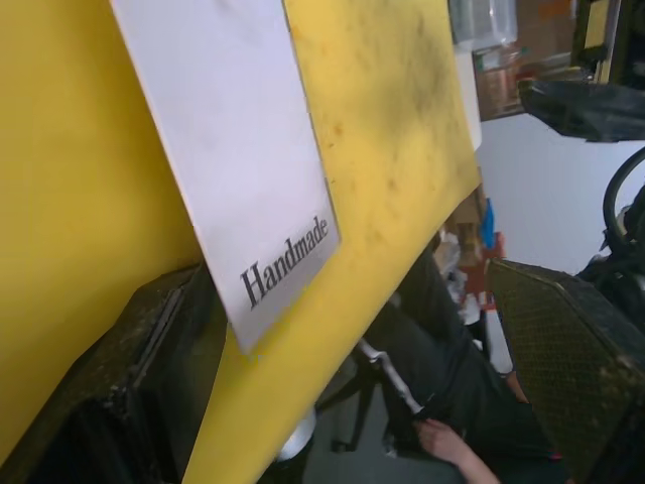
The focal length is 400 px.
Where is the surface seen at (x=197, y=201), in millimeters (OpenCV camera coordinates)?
(-24, -8, 76)

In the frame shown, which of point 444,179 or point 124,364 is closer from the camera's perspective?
point 124,364

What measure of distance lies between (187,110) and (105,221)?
25 mm

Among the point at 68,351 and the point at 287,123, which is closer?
the point at 68,351

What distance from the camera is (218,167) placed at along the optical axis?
8.1cm

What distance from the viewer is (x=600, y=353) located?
61 mm

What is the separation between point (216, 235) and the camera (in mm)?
79

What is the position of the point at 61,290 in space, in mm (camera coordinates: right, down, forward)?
(-44, 8, 67)

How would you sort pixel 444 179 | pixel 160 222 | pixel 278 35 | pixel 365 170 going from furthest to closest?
pixel 444 179 > pixel 365 170 > pixel 278 35 > pixel 160 222

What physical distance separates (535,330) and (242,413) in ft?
0.23

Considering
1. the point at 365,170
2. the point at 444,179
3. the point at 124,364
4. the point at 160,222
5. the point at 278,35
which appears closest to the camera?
the point at 124,364

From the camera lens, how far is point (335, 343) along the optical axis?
5.35 inches

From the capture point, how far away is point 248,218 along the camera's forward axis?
8.9cm

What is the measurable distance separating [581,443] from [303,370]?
7.3 centimetres

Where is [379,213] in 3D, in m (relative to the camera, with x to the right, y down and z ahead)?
(0.025, -0.013, 0.180)

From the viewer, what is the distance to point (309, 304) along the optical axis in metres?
0.12

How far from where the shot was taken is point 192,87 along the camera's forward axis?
7.6 centimetres

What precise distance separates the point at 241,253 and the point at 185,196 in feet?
0.06

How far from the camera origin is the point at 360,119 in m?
0.17

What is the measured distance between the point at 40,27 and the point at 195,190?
35 millimetres

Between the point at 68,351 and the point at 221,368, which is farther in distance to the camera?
the point at 221,368

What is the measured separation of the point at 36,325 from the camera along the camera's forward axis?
64 millimetres

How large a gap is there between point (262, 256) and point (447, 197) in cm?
21.8
